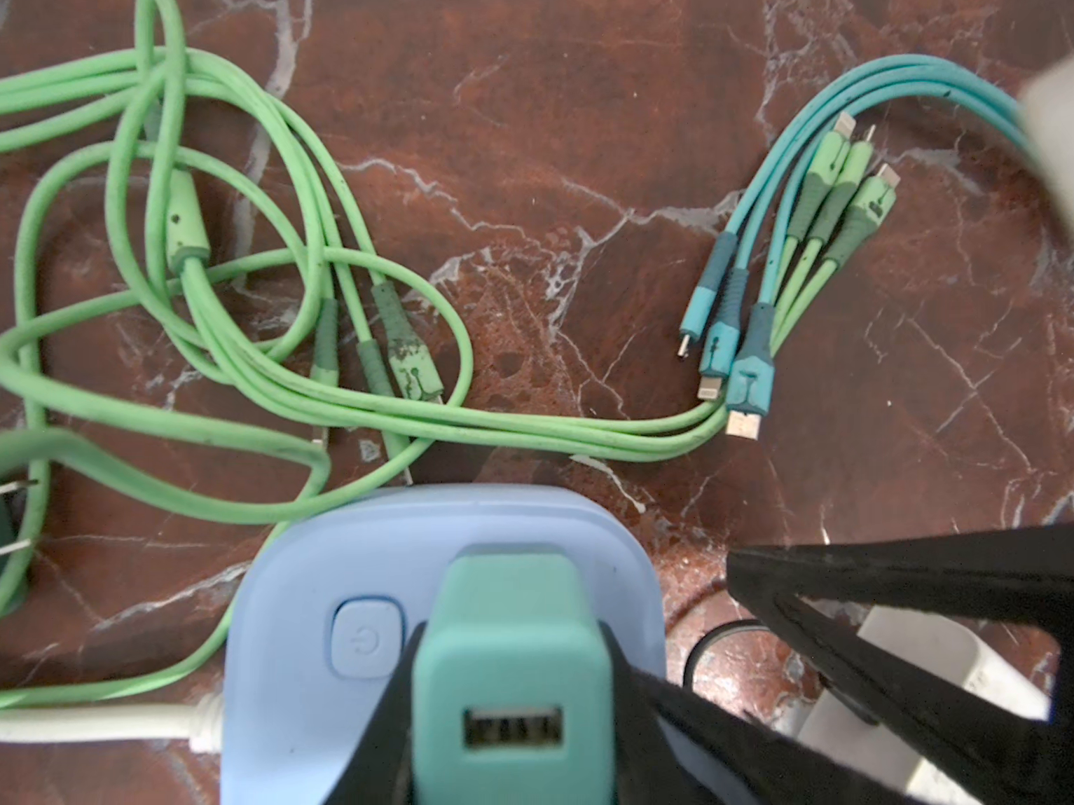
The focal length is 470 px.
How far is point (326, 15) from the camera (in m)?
0.136
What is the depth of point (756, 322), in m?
0.138
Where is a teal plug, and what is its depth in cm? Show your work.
Location: (511, 672)
Opposite edges: (412, 678), (611, 678)
Span in the image = 611 - 412 = 199 px
Physical span ≈ 2.6 cm
Depth = focal length × physical span / span in the image = 470 × 2.6 / 199 = 6.1 cm
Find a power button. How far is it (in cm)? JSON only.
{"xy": [366, 625], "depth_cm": 10.0}
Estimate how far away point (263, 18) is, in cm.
13.4
